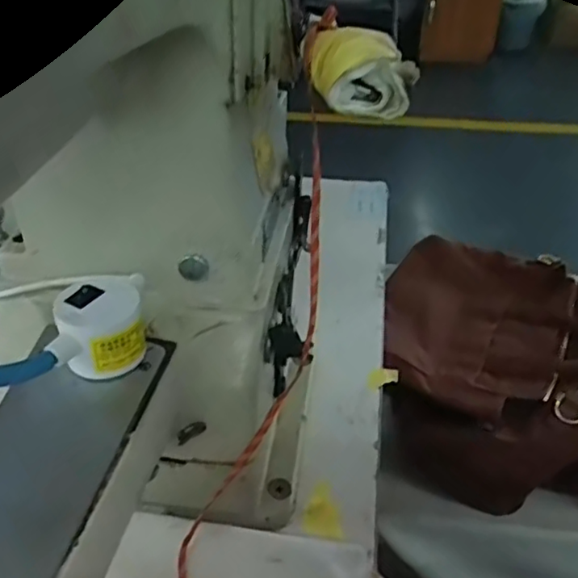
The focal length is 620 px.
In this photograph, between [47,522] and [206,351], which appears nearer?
[47,522]

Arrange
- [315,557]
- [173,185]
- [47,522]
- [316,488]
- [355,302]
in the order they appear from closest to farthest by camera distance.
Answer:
[47,522]
[173,185]
[315,557]
[316,488]
[355,302]

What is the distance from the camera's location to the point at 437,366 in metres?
0.672

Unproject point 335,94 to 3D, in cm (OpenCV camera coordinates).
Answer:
(1.9, -7.8, 24.7)

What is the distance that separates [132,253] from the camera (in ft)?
0.979

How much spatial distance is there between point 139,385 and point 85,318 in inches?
1.46

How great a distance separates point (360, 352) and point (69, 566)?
33.9 centimetres

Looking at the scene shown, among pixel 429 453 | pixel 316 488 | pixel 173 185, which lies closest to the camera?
pixel 173 185

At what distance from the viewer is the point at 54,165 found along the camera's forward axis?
274 millimetres

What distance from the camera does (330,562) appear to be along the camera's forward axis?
13.69 inches

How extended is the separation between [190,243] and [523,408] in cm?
44.2

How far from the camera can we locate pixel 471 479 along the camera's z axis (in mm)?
621

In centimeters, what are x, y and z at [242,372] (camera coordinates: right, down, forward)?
(-2.4, 4.3, 31.8)

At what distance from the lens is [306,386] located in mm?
476

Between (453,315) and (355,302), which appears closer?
(355,302)

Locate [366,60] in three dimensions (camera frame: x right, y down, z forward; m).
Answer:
(0.030, -0.088, 0.237)

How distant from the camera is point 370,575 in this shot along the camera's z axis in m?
0.359

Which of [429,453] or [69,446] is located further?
[429,453]

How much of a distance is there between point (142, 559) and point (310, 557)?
0.094 m

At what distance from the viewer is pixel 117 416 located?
0.842 ft

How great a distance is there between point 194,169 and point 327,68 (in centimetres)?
7.2

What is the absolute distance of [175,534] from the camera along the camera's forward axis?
354mm

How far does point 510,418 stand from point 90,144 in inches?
19.00
